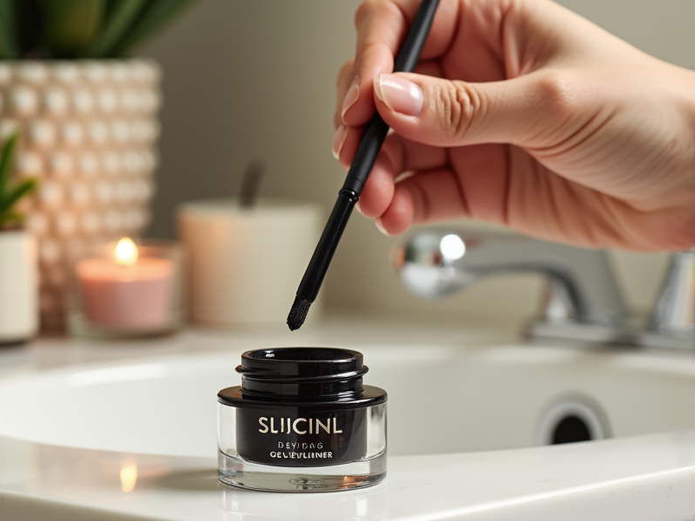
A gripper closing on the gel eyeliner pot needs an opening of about 4cm.
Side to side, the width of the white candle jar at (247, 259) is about 8cm.
